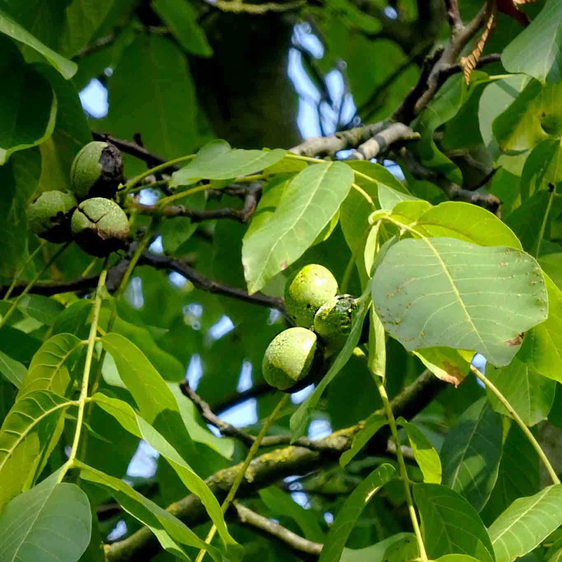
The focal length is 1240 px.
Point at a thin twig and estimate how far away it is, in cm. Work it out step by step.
Pixel: (276, 530)
Opposite edges: (232, 506), (319, 553)
Apparent size = √((319 - 232)² + (553 - 506)²) = 99 px
Actual size ≈ 9.9 cm
Depth = focal length × actual size / apparent size = 1240 × 9.9 / 99 = 124.0 cm
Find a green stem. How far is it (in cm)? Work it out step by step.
Pixel: (87, 371)
Opposite edges: (60, 480), (106, 258)
Apparent size = √((106 - 60)² + (480 - 258)²) = 227 px
Actual size ≈ 16.3 cm
Depth = focal length × actual size / apparent size = 1240 × 16.3 / 227 = 89.0 cm
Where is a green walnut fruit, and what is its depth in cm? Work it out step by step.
Pixel: (290, 358)
Opposite edges: (269, 383), (311, 332)
Apparent size = √((311 - 269)² + (383 - 332)²) = 66 px
Actual size ≈ 4.8 cm
Depth = focal length × actual size / apparent size = 1240 × 4.8 / 66 = 90.2 cm
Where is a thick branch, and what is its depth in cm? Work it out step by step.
Pixel: (338, 140)
Opposite edges: (291, 151), (389, 124)
Apparent size = √((389 - 291)² + (151 - 124)²) = 102 px
Actual size ≈ 10.2 cm
Depth = focal length × actual size / apparent size = 1240 × 10.2 / 102 = 124.0 cm
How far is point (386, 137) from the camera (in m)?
1.22
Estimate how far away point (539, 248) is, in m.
1.01
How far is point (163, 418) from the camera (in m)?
0.94
